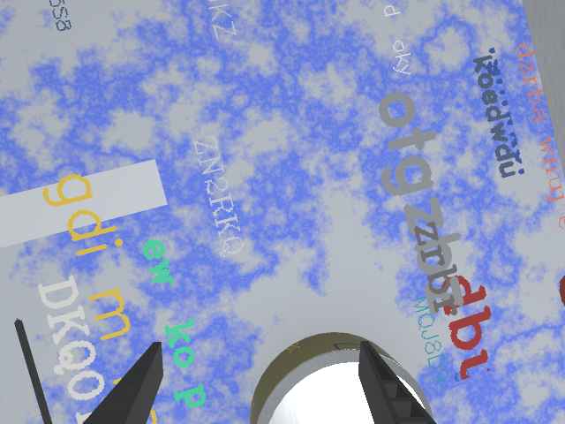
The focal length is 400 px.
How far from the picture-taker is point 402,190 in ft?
0.71

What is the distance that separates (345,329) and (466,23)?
0.18 meters

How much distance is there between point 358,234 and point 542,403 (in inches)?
5.73

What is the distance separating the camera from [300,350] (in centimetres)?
19.2

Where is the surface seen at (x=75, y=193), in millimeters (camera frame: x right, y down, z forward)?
(-101, -9, 193)

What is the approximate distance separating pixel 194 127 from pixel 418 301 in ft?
0.49

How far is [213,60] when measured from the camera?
7.95 inches

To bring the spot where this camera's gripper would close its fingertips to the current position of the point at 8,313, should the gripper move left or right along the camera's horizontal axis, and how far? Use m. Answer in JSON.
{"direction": "left", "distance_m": 0.123}

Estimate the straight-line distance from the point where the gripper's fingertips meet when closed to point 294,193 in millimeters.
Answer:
90

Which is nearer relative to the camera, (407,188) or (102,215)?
(102,215)

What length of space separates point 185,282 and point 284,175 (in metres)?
0.07

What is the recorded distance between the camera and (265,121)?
0.674 ft

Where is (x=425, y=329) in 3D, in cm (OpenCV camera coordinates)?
(7.8, 6.4, 21.8)

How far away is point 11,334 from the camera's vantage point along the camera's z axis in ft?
0.62

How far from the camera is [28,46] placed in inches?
7.50

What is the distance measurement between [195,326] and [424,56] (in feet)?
0.62

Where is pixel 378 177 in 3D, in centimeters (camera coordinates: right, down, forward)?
(5.1, -1.8, 21.4)

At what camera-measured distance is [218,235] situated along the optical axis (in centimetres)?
20.3

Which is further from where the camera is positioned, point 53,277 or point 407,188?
point 407,188

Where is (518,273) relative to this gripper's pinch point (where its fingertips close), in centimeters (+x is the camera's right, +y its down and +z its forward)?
(14.1, -1.9, 8.0)

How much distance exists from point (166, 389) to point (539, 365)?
206mm

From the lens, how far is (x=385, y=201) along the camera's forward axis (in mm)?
214

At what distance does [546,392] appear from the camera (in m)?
0.23
